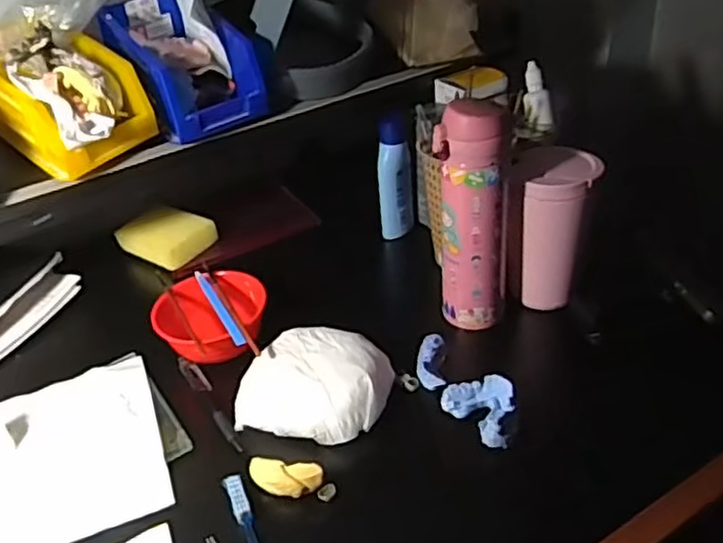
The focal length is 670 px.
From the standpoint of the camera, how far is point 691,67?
1.059m

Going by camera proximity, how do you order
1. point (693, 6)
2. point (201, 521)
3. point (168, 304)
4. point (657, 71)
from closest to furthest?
point (201, 521) → point (168, 304) → point (693, 6) → point (657, 71)

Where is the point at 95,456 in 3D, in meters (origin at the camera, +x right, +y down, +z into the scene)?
(-0.230, 0.160, 0.578)

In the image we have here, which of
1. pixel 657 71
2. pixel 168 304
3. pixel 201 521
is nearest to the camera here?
pixel 201 521

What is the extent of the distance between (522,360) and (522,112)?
0.914 ft

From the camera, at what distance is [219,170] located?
0.843 metres

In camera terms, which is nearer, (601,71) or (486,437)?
(486,437)

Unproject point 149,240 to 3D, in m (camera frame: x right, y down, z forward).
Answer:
(-0.258, -0.037, 0.814)

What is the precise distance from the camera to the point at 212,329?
0.682 metres

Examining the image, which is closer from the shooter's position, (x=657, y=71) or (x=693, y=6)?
(x=693, y=6)

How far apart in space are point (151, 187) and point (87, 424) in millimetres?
326

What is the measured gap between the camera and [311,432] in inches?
22.18

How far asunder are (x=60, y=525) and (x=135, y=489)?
61 mm

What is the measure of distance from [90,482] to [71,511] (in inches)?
1.03

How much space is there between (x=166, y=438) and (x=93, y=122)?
286 mm

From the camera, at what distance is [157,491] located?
545mm

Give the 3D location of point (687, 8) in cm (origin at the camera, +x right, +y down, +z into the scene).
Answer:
(50.1, -40.4, 102.9)

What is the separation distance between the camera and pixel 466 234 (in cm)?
61.4

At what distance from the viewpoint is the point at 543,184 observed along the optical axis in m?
0.602

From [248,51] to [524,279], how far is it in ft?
1.162

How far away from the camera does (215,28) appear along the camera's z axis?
0.671 metres

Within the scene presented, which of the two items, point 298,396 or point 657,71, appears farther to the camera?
point 657,71

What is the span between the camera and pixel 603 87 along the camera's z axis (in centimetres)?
106.3
